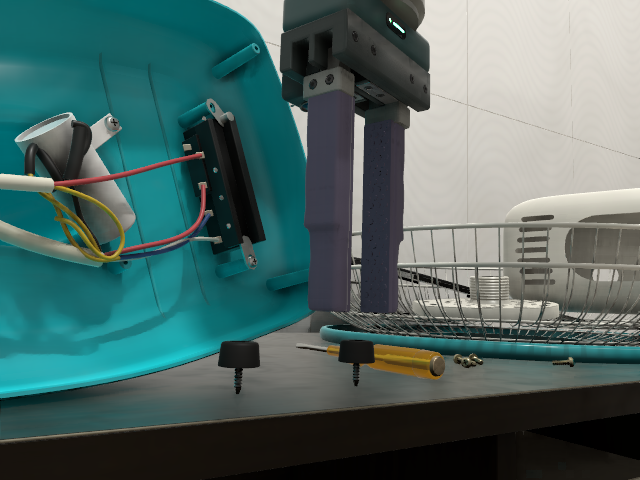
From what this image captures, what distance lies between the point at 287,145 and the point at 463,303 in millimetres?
230

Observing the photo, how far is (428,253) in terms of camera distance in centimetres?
84.8

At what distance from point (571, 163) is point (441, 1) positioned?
1.395ft

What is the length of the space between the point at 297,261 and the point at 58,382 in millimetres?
174

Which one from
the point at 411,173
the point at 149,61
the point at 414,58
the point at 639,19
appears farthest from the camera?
the point at 639,19

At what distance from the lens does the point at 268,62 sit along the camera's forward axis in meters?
0.350

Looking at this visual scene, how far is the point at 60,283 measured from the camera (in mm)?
254

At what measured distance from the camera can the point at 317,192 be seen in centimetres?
23.8

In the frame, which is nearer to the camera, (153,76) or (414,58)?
(414,58)

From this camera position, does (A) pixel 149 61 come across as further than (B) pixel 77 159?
Yes

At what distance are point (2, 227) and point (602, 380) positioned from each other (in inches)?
12.33

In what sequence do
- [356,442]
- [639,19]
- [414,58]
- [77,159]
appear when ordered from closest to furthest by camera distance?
[356,442] → [77,159] → [414,58] → [639,19]

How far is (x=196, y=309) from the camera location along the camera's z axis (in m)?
0.311

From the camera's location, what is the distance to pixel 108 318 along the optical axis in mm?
269

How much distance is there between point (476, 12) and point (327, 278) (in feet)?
2.921

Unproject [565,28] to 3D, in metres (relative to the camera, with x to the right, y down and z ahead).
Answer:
(0.511, -0.440, 1.104)

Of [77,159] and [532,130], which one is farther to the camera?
[532,130]

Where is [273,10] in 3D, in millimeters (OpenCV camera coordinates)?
(-64, -318, 736)

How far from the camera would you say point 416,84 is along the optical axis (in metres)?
0.276

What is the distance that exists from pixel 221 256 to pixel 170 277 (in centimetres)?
4.4

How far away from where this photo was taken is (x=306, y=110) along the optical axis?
0.292m

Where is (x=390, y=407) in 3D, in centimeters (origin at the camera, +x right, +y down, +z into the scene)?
(2.8, 6.6, 20.8)

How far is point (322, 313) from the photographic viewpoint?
73.5cm
